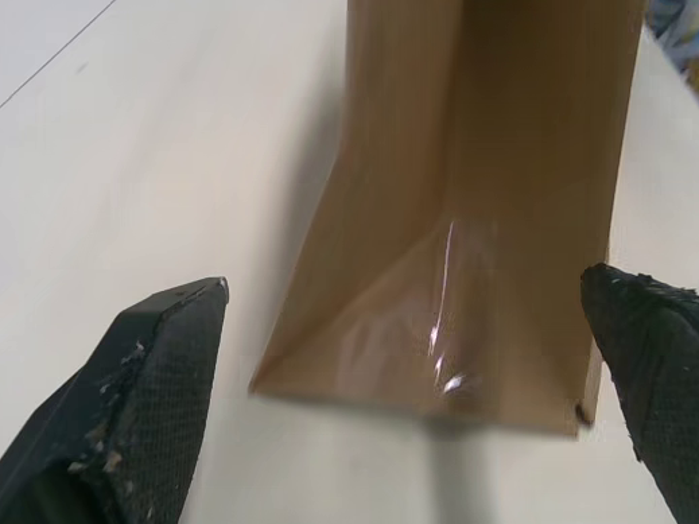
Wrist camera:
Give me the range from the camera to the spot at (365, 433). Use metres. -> Estimated at 0.168 m.
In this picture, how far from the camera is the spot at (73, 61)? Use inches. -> Approximately 12.7 in.
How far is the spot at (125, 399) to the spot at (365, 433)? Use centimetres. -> The distance is about 11.5 cm.
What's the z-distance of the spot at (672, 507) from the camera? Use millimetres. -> It's roughly 75 mm from the lens.
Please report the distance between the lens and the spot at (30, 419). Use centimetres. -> 6.4 cm, roughly.
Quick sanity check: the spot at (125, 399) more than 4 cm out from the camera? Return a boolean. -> true
